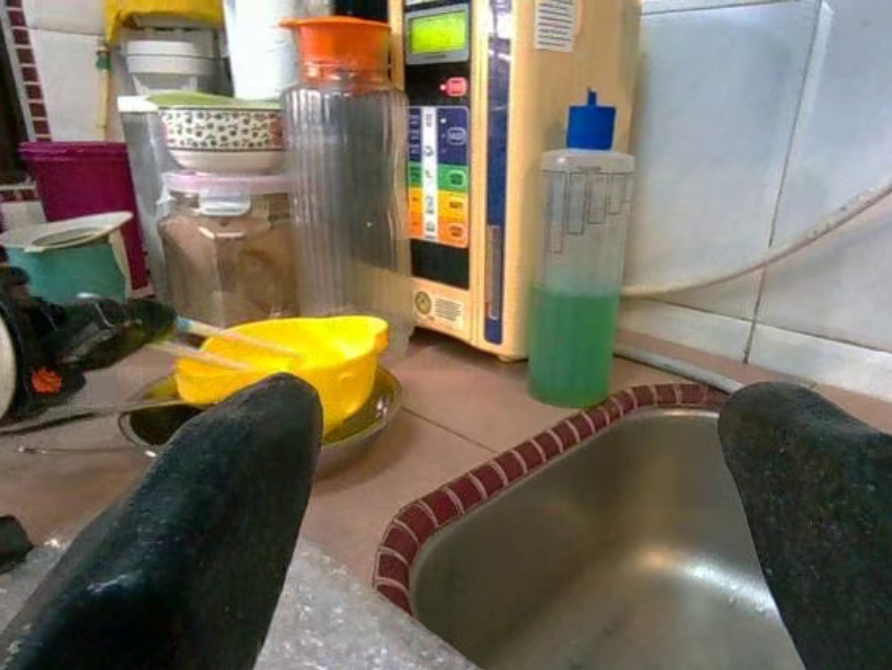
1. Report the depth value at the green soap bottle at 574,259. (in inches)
about 15.9 in
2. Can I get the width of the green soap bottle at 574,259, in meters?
about 0.056 m
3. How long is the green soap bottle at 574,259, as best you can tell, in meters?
about 0.205 m
